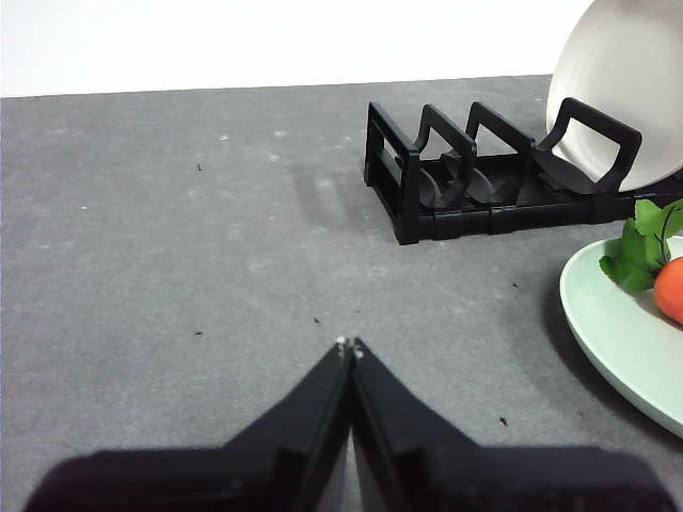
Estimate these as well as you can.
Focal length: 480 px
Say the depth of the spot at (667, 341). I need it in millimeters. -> About 303 millimeters from the camera.
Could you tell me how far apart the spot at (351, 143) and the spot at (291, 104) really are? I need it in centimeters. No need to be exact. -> 15 centimeters
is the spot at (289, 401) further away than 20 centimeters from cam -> no
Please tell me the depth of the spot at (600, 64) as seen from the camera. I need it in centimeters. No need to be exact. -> About 47 centimeters from the camera.
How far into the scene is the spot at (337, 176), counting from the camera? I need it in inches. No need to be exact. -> Maybe 19 inches.
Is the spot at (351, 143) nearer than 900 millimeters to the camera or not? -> yes
